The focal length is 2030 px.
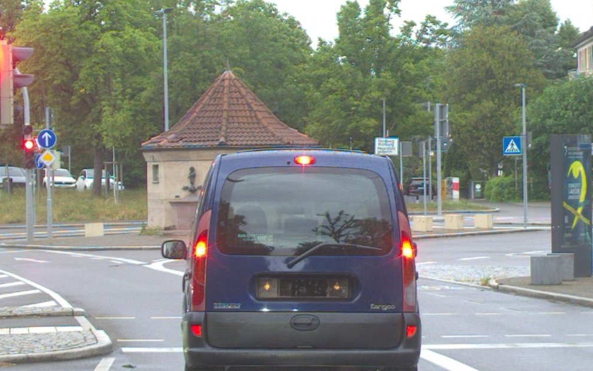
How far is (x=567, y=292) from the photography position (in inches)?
1175

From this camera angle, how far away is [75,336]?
2051 cm

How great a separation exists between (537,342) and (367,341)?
8.26 m

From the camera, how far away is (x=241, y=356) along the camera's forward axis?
1332cm

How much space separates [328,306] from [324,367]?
1.35 ft

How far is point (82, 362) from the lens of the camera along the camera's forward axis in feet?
61.2

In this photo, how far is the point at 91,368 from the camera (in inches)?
718

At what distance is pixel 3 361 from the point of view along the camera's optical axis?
60.5 ft

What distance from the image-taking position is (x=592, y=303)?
93.1 ft

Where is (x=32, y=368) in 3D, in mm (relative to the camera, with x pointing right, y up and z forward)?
(-2364, -1627, 18202)

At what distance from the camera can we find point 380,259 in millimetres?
13316

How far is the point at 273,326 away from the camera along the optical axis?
1336 cm

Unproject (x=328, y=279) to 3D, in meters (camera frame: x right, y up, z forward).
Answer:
(0.21, -0.61, 13.37)

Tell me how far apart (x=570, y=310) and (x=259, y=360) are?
1406 cm

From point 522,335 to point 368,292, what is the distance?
8.92 meters

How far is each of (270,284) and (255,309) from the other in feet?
0.69

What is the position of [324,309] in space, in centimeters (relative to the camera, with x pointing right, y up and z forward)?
(18, -81, 1334)
